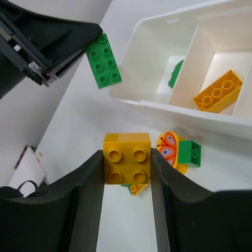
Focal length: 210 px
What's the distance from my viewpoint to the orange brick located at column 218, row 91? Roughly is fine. 27 cm
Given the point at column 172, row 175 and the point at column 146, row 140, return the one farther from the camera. the point at column 146, row 140
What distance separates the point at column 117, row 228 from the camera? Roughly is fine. 35 cm
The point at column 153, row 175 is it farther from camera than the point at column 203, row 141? no
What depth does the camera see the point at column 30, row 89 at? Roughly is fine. 67 cm
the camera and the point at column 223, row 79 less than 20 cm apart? no
